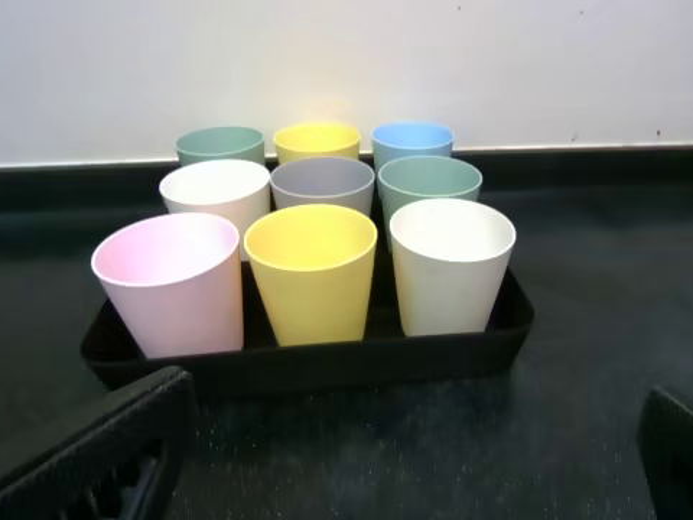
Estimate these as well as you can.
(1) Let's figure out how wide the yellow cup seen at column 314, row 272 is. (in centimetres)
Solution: 7.0 centimetres
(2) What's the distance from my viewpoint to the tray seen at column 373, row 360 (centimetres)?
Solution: 28.7 centimetres
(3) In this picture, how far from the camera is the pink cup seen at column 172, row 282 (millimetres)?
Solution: 244 millimetres
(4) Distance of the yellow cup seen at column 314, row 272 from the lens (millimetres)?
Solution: 255 millimetres
